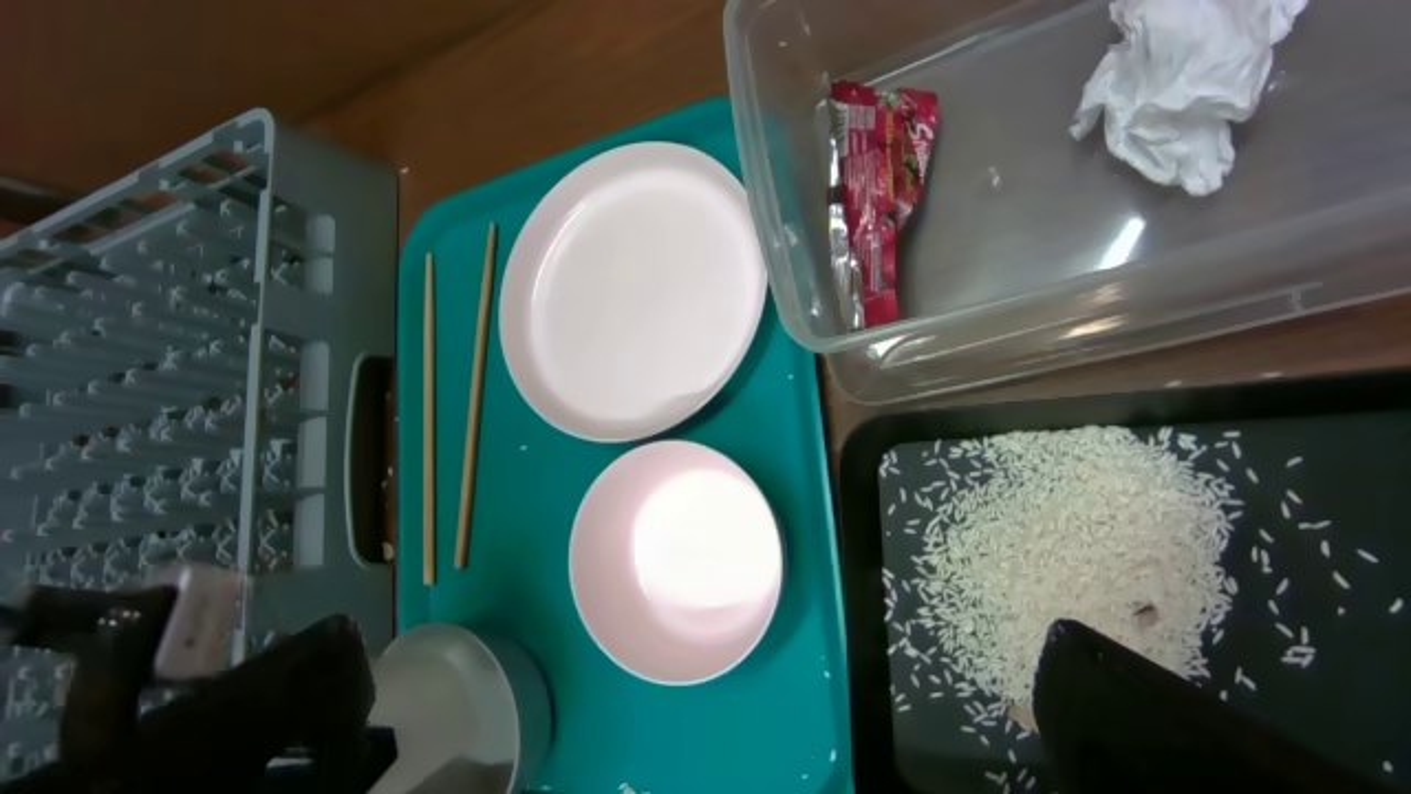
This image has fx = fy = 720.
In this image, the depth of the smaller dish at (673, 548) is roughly 40 centimetres.
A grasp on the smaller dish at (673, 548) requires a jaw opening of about 11 centimetres.
